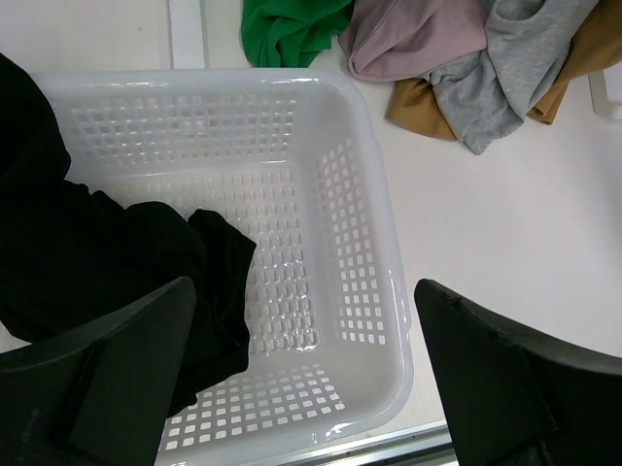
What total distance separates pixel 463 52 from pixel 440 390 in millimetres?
355

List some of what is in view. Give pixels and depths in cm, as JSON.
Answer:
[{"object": "black garment", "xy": [87, 252], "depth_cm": 24.6}, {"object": "white basket", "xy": [379, 243], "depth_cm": 28.1}]

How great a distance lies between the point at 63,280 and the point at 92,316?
31 mm

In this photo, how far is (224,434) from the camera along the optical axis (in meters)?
0.247

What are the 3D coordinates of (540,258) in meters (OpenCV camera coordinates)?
(0.259, 0.025, 0.426)

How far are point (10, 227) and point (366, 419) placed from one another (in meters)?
0.274

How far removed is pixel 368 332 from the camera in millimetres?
295

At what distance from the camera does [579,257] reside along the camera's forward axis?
0.436m

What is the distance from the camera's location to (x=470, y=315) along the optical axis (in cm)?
10.1

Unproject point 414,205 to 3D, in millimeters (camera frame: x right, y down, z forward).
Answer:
(109, -33, 405)

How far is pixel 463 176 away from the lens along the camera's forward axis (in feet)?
1.385

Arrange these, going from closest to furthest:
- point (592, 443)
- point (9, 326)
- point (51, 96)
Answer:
point (592, 443) < point (51, 96) < point (9, 326)

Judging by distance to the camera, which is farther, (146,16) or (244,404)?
(146,16)

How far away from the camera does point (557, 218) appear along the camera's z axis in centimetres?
43.8

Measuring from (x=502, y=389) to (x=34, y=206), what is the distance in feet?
0.984

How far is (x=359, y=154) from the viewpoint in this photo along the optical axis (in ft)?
0.954

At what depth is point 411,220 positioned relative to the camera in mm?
401

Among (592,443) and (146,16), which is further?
(146,16)
